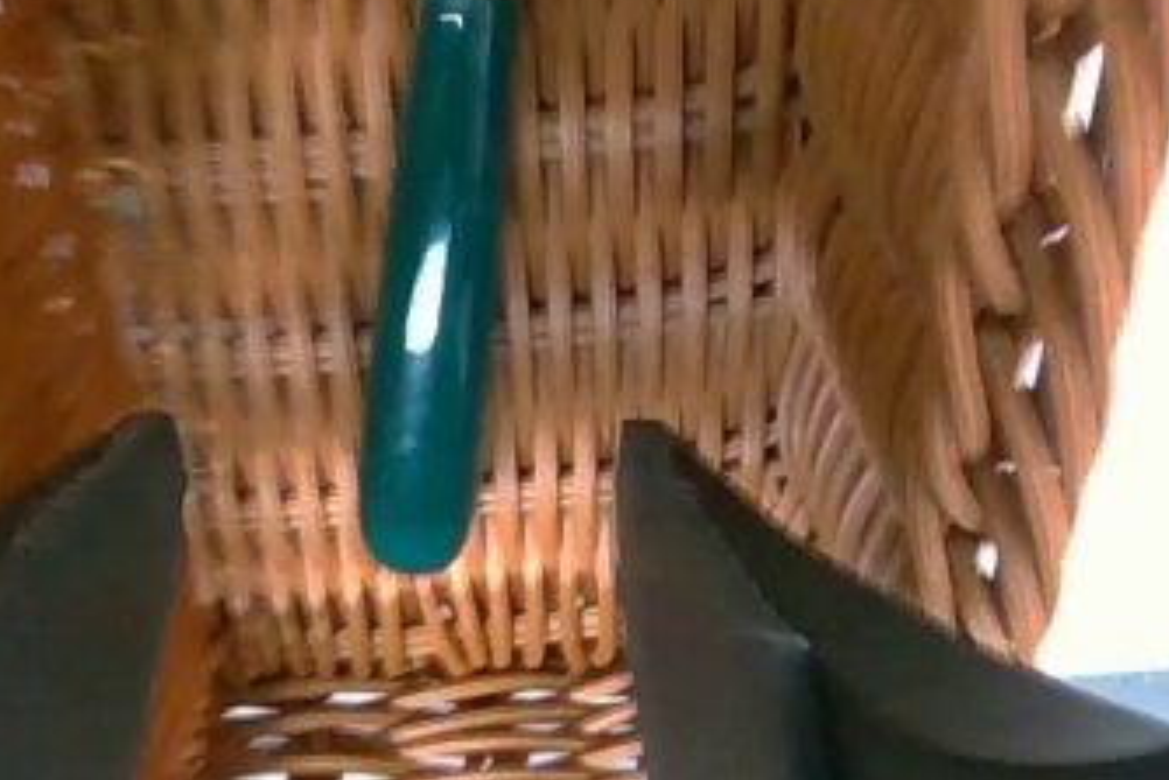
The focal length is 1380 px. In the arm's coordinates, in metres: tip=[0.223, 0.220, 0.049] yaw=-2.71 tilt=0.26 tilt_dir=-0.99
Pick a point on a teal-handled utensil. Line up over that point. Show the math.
Teal-handled utensil: pixel (442, 260)
Spot straight below the gripper: (406, 336)
Offset right in the picture ~ 0.004 m
Offset up in the picture ~ 0.010 m
Picture right, in the arm's axes = (cos(yaw), sin(yaw)) = (cos(-2.71), sin(-2.71)) = (-0.908, -0.418)
Picture up, in the arm's axes = (-sin(yaw), cos(yaw)) = (0.418, -0.908)
Move = offset right * picture right + offset up * picture up = 0.004 * (-0.908, -0.418) + 0.010 * (0.418, -0.908) = (0.001, -0.011) m
New position = tip + move = (0.223, 0.220) + (0.001, -0.011) = (0.224, 0.209) m
Length of the move = sqrt(0.001**2 + (-0.011)**2) = 0.011 m
Lined up to begin with (within 0.02 m)? 0.011 < 0.02, so yes
